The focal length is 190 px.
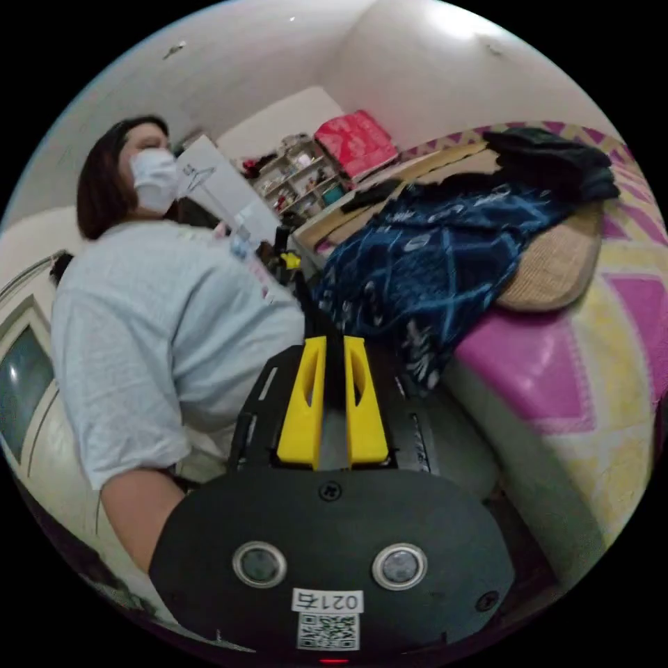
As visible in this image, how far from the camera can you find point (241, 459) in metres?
0.056

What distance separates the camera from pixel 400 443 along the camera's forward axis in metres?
0.060

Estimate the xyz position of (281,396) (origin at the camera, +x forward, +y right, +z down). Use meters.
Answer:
(0.078, -0.022, 0.024)

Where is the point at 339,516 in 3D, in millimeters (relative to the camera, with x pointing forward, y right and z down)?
(38, 2, 45)

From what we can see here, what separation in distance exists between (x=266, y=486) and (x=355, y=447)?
32mm

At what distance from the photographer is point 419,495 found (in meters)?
0.041

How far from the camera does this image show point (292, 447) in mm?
61

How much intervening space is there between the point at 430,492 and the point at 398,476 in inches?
0.42

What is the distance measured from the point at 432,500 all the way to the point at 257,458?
0.183ft

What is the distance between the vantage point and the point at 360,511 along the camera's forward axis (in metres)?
0.039

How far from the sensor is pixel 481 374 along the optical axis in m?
0.125

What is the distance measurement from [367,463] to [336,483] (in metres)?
0.016

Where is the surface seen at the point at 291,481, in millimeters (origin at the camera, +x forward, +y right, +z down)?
(46, -12, 39)

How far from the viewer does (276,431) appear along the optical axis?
0.066m

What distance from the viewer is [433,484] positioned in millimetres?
42

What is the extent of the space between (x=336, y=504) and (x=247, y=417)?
0.153ft

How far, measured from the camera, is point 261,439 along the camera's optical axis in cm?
6.2
